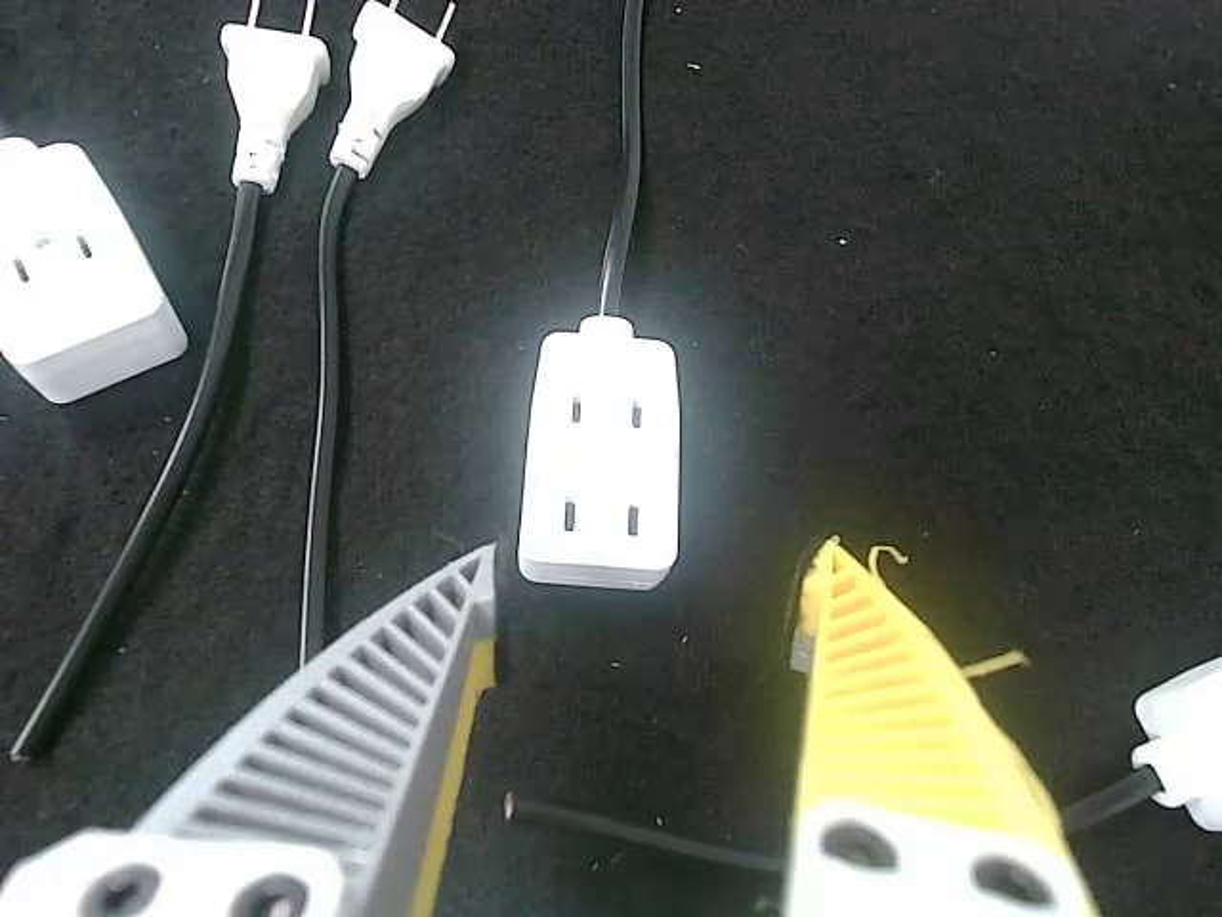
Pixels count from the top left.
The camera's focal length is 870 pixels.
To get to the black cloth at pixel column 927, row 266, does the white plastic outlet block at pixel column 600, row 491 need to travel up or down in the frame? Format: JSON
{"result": "up"}
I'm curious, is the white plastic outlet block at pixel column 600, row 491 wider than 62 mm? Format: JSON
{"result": false}
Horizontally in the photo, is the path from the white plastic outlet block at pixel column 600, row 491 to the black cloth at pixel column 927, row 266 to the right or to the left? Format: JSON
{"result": "right"}
